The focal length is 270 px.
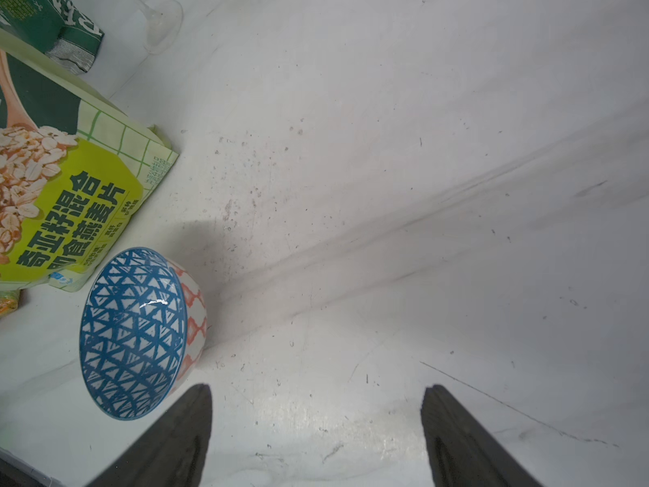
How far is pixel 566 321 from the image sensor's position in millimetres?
161

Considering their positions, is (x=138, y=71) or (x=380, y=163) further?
(x=138, y=71)

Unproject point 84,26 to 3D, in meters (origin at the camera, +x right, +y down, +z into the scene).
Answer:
(-0.335, -0.283, 0.373)

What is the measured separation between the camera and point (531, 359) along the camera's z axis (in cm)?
16.3

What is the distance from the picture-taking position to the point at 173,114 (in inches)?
12.26

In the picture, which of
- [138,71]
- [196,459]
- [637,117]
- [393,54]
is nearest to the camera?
[196,459]

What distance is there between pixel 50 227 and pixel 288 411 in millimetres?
265

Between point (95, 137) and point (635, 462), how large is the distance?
419mm

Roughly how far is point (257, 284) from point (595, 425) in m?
0.228

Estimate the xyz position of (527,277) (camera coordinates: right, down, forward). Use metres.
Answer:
(0.125, 0.020, 0.171)

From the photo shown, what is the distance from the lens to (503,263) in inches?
6.94

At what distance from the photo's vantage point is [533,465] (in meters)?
0.155

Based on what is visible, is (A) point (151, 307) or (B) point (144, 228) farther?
(B) point (144, 228)

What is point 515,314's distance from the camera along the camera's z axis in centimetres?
17.0

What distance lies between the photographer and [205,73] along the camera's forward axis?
0.305 m

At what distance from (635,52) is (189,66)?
388 mm

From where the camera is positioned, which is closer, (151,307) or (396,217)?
(396,217)

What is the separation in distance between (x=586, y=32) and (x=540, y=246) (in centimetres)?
13.7

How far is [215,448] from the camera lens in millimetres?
222

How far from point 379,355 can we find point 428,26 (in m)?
0.243

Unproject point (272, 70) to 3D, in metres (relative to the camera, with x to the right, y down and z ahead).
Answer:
(-0.052, -0.161, 0.271)

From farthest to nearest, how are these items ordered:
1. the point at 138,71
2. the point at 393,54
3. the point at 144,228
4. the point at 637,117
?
the point at 138,71 → the point at 144,228 → the point at 393,54 → the point at 637,117

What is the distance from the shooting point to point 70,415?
0.939 feet
